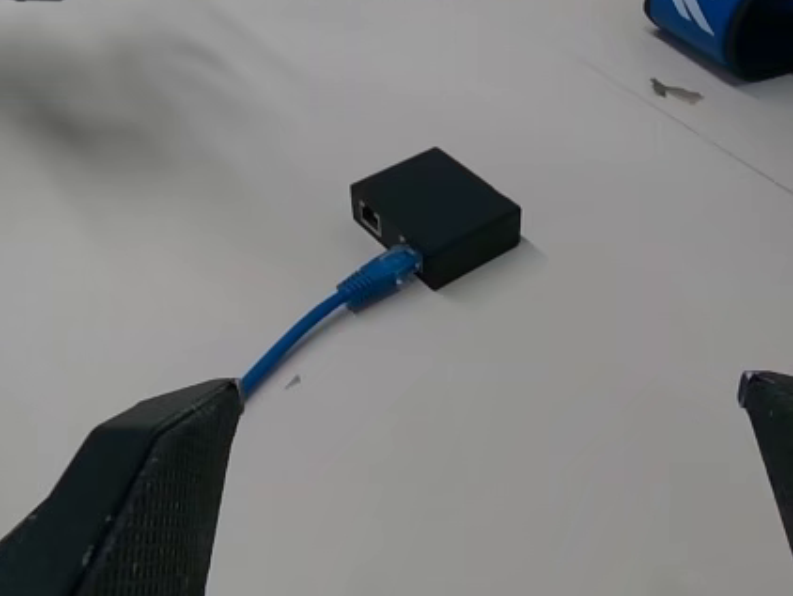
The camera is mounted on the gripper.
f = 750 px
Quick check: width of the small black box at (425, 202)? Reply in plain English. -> It measures about 2.2 inches.
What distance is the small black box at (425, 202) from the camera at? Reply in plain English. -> Estimated at 11.3 inches.
